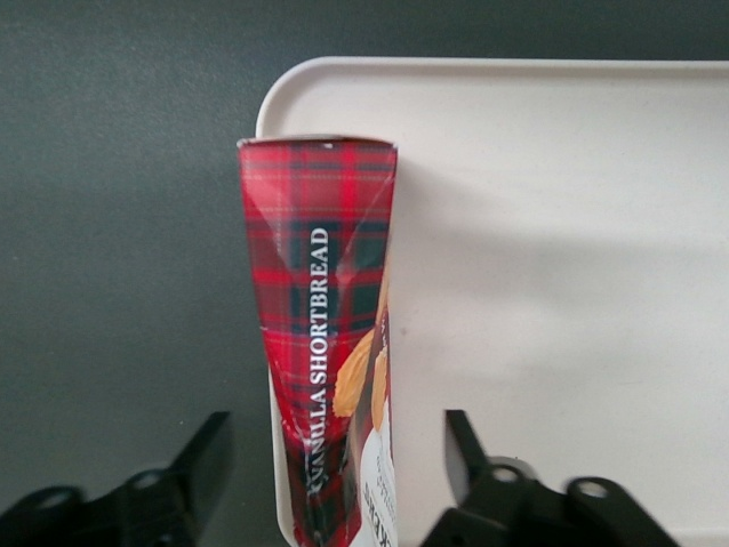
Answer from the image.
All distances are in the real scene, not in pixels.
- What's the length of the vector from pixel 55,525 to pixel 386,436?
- That's roughly 105 mm.
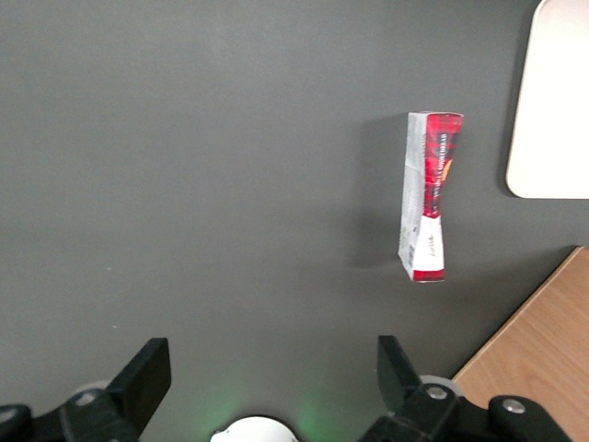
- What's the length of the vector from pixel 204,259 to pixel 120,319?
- That's roughly 199 mm.
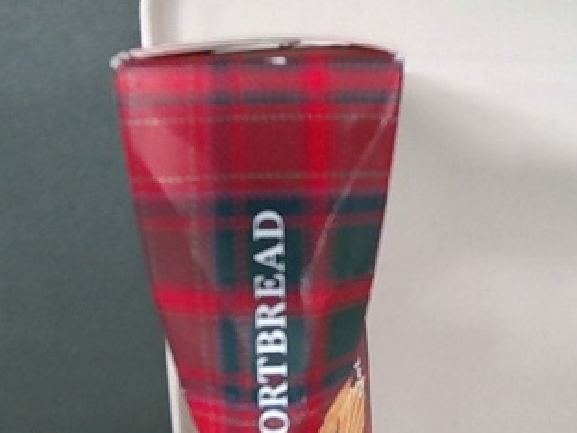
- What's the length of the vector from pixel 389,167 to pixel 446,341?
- That's roughly 154 mm.
